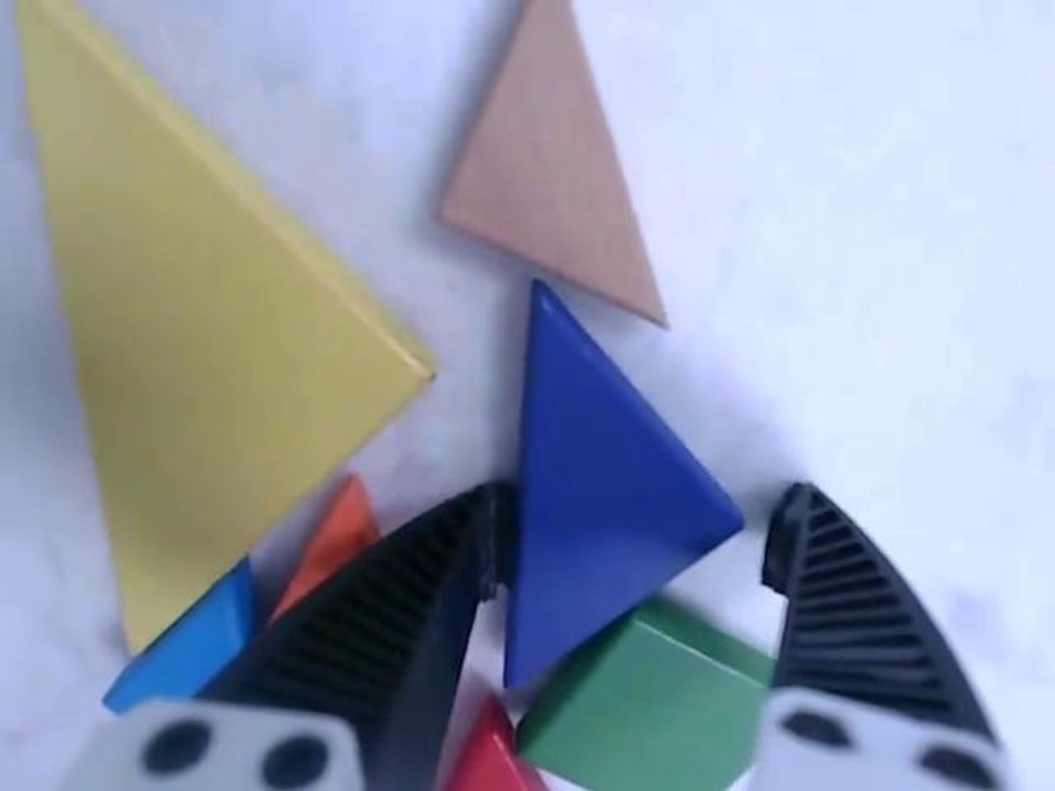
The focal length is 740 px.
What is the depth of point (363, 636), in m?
0.09
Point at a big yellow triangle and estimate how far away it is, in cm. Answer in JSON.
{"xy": [198, 346], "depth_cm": 9.7}
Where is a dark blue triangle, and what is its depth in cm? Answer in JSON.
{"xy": [602, 480], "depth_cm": 10.6}
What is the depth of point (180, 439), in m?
0.10
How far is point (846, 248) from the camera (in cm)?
9.5
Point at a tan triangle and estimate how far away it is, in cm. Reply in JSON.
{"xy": [553, 173], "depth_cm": 9.1}
